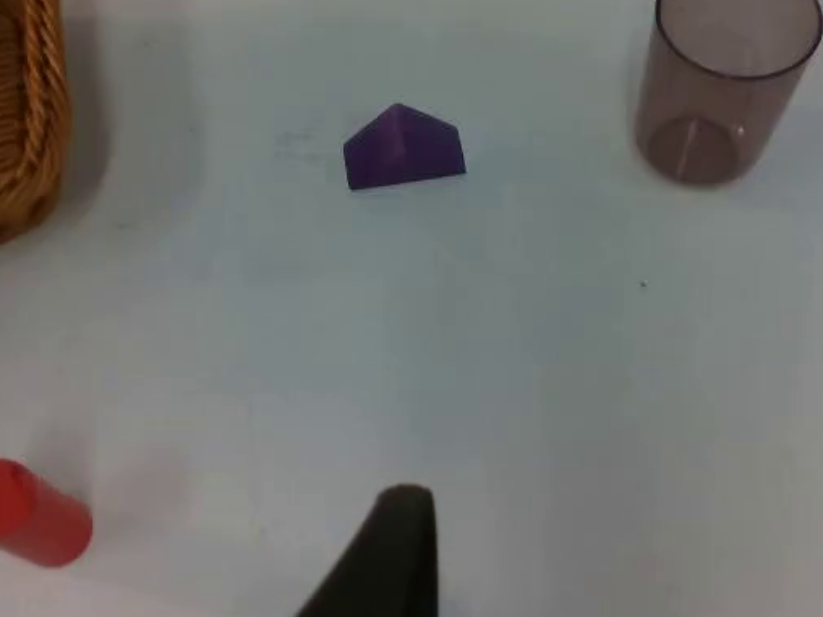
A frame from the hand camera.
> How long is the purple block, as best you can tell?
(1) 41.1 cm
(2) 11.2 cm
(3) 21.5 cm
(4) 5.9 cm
4
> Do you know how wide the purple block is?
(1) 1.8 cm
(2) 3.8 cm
2
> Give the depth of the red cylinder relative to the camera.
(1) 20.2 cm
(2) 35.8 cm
2
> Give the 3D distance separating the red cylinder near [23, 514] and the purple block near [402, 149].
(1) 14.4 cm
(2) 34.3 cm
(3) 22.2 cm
3
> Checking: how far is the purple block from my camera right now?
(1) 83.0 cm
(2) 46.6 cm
2
